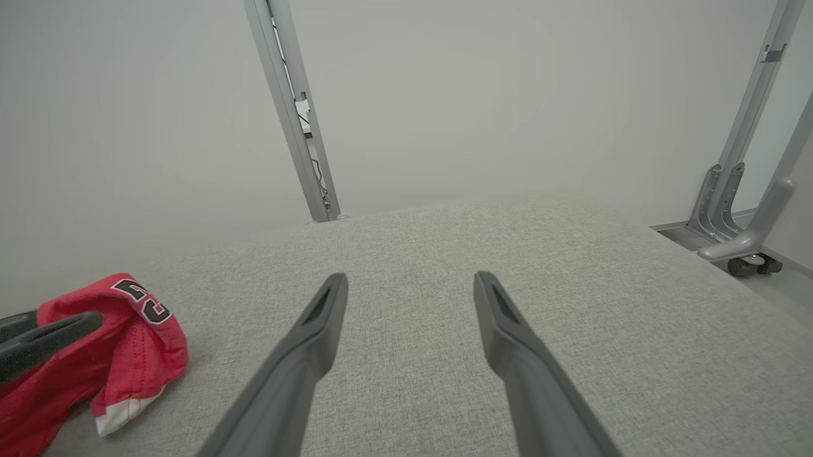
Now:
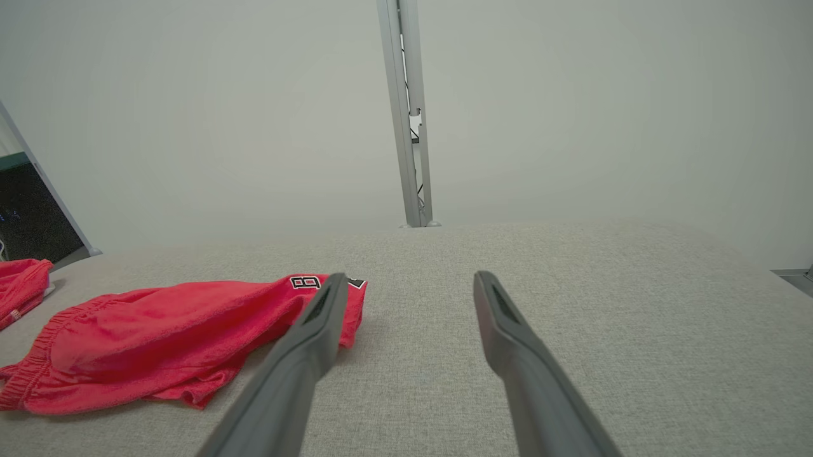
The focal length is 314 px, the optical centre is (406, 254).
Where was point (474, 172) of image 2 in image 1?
[375, 158]
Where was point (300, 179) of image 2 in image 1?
[176, 182]
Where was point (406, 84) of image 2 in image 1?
[284, 62]
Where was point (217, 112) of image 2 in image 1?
[56, 111]
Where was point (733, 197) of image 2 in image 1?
[617, 162]
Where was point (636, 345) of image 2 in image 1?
hidden
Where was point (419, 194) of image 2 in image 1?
[320, 182]
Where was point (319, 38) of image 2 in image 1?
[170, 14]
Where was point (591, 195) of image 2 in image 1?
[493, 172]
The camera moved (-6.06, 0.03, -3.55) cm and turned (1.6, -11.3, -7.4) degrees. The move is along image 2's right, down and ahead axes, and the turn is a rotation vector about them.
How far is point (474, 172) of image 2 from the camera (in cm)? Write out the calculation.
Match in image 1: (375, 158)
Lens distortion: small
Corrected for the turn = (375, 158) rotated by (-1.6, 11.3, 7.4) degrees = (449, 168)
Parallax in x = 449 - 474 = -25 px
Pixels from centre = 449 - 406 = 43 px
Depth = (focal length × move right - pixels from centre × move ahead) / parallax = (314 × (-6.06) - 43 × (-3.55)) / (-25) = (-1902.84 - (-152.65)) / (-25) = -1750.19 / (-25) = 70.0 cm
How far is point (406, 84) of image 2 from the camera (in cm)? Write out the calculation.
Match in image 1: (284, 62)
Lens distortion: small
Corrected for the turn = (284, 62) rotated by (-1.6, 11.3, 7.4) degrees = (375, 73)
Parallax in x = 375 - 406 = -31 px
Pixels from centre = 375 - 406 = -31 px
Depth = (focal length × move right - pixels from centre × move ahead) / parallax = (314 × (-6.06) - (-31) × (-3.55)) / (-31) = (-1902.84 - 110.05) / (-31) = -2012.89 / (-31) = 64.9 cm
